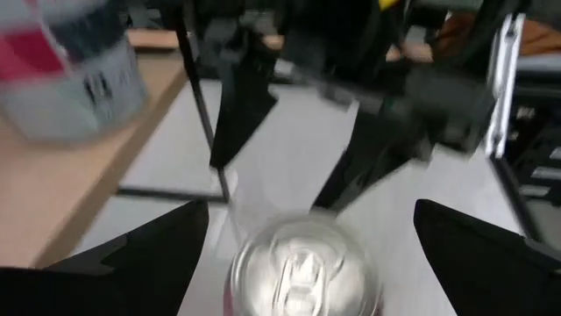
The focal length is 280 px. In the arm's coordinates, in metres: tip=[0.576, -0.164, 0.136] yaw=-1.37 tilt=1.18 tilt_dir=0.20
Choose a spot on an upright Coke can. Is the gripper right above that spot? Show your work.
Upright Coke can: pixel (301, 269)
Going straight down, the gripper lands at: (305, 252)
Error right in the image ≈ -0.001 m
Error up in the image ≈ -0.007 m
Image right, in the arm's axes = (cos(yaw), sin(yaw)) = (cos(-1.37), sin(-1.37)) = (0.199, -0.980)
Image up, in the arm's axes = (-sin(yaw), cos(yaw)) = (0.980, 0.199)
Move = error right × image right + error up × image up = -0.001 × (0.199, -0.980) + (-0.007) × (0.980, 0.199) = (-0.007, 0.000) m
New position = tip + move = (0.576, -0.164) + (-0.007, 0.000) = (0.569, -0.164) m
Distance to move = √((-0.007)² + 0.000²) = 0.007 m
Lined up (within 0.02 m)? 0.007 < 0.02, so yes
